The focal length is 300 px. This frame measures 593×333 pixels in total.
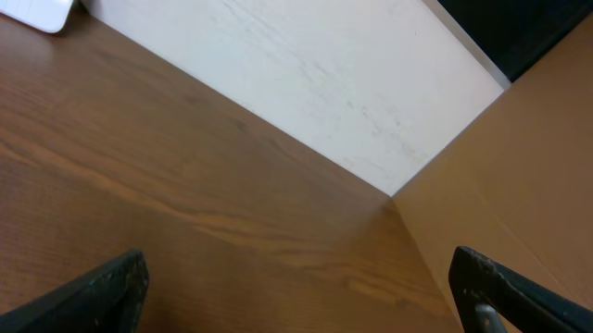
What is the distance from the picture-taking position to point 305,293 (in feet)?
1.093

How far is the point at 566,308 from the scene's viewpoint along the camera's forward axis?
6.0 cm

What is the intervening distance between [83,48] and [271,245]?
0.360 metres

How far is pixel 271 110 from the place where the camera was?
0.598m

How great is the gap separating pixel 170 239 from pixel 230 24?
0.377 m

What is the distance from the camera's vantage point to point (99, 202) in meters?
0.258

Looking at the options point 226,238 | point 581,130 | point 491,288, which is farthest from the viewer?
point 581,130

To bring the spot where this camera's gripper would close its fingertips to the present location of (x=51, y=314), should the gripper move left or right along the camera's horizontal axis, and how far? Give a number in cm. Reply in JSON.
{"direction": "left", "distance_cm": 4.9}

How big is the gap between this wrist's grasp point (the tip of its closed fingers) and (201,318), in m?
0.187

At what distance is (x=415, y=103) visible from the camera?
625 millimetres

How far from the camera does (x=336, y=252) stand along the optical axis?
0.431 m

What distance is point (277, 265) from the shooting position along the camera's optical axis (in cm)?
33.7

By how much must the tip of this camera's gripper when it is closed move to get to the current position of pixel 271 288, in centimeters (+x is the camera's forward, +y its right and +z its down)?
(21.3, -2.3, 9.2)

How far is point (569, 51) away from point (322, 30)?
47.4cm

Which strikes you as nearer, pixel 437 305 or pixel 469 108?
pixel 437 305

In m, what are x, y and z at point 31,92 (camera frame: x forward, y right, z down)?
(0.295, -0.261, -0.073)

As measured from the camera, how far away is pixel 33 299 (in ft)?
0.609

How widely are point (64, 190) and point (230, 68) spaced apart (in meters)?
0.362

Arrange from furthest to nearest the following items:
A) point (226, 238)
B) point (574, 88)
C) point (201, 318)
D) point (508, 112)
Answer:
point (508, 112) → point (574, 88) → point (226, 238) → point (201, 318)

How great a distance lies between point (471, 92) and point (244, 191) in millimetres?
531

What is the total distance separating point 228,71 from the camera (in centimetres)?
54.3

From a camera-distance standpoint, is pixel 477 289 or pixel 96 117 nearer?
pixel 477 289

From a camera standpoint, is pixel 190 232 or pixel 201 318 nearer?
pixel 201 318

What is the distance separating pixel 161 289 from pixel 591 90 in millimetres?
700

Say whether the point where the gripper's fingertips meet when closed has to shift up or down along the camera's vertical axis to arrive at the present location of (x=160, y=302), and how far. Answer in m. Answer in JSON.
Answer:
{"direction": "down", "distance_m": 0.071}

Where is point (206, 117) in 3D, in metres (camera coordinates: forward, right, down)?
(0.469, -0.137, -0.074)

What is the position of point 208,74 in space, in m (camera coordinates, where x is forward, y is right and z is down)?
(0.543, -0.153, -0.165)
